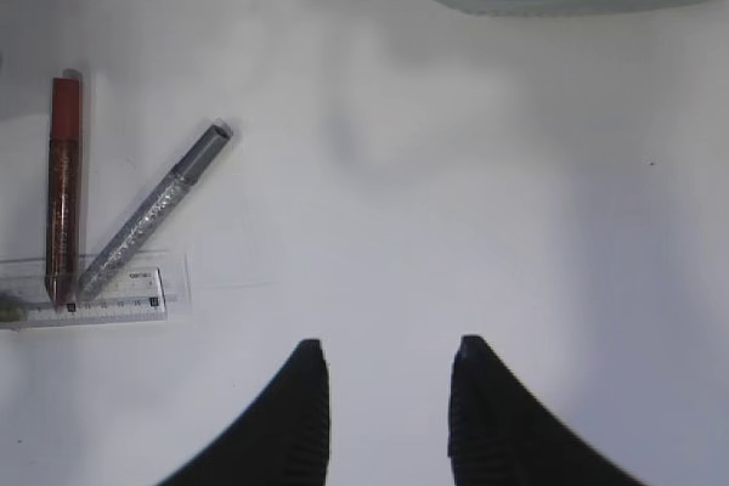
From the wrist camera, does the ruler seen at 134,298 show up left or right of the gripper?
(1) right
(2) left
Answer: (2) left
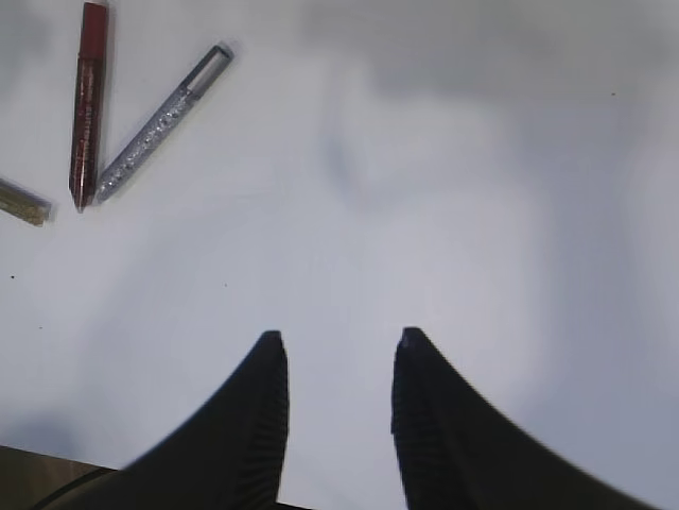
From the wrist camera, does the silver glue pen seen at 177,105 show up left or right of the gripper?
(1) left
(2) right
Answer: (1) left
